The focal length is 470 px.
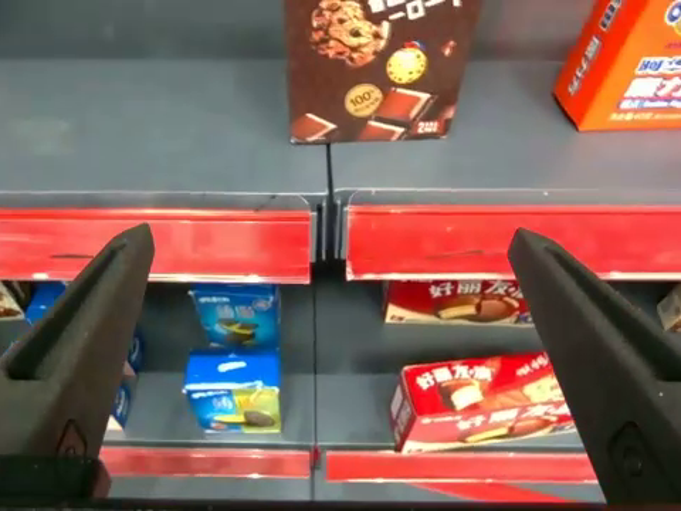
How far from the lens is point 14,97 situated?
28.7 centimetres

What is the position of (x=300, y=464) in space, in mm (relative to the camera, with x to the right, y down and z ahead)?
(-50, 253, 559)

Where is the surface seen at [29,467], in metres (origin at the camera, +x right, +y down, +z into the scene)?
(-0.041, 0.028, 0.058)

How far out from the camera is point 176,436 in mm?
545

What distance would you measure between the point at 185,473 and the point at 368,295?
1.100ft

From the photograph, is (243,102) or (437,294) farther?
(437,294)

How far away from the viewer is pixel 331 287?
26.84 inches

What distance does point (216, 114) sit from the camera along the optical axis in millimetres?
282

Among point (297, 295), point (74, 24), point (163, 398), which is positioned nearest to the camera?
point (74, 24)

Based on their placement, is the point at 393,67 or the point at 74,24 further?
the point at 74,24

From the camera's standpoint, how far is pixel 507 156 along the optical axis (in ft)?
0.857

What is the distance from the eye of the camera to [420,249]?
0.244 meters

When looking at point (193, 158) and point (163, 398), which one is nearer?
point (193, 158)

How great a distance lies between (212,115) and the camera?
282 millimetres

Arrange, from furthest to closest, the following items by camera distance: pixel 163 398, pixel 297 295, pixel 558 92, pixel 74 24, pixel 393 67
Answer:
pixel 297 295, pixel 163 398, pixel 74 24, pixel 558 92, pixel 393 67

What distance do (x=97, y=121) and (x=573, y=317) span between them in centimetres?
28.1

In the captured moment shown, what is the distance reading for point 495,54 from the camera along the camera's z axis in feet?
1.086

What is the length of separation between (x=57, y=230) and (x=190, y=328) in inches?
16.32

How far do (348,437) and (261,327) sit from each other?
6.63 inches

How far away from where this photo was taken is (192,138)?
0.267 m

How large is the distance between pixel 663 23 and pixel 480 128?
9.2 cm

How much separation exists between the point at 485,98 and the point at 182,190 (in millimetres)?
192

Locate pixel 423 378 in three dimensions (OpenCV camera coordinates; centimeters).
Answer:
(8.5, 12.8, 49.5)
